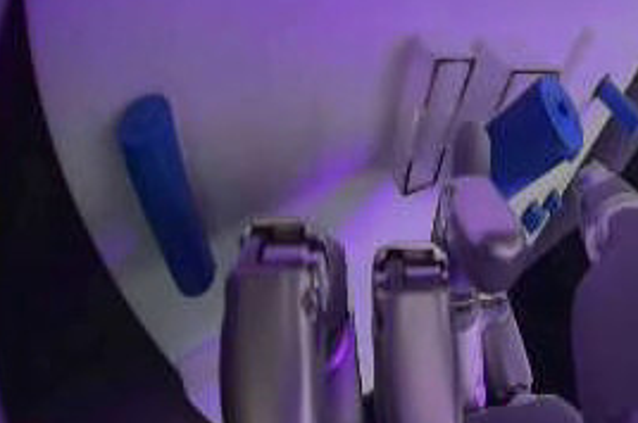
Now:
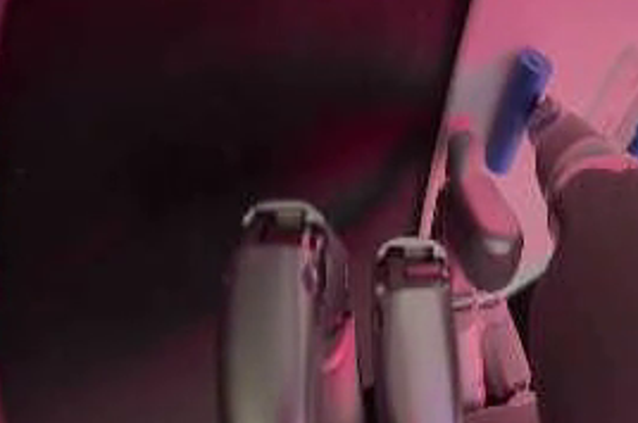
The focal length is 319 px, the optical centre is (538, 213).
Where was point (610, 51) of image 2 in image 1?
[369, 53]
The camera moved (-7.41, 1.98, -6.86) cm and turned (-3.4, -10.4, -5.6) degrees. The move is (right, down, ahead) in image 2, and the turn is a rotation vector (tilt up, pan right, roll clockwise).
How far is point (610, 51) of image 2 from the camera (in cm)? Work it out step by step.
Same point in image 1: (369, 53)
Lens distortion: too large to triangulate
Depth ~ 16.6 cm
